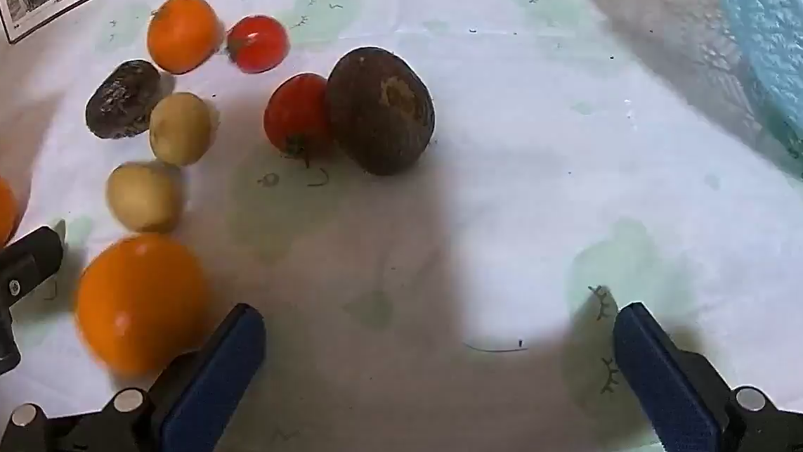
Suppose the picture is reflected across a vertical line. Would the dark round fruit at pixel (382, 113) then sit to the right or left of the red tomato at pixel (257, 43)?
a. left
b. right
a.
If the red tomato at pixel (257, 43) gets towed away from the middle of the image, which side goes first, right or left?
a. left
b. right
a.
Which has less clearance from the photo's top edge, the red tomato at pixel (257, 43) or the dark round fruit at pixel (382, 113)?
a. the dark round fruit
b. the red tomato
b.
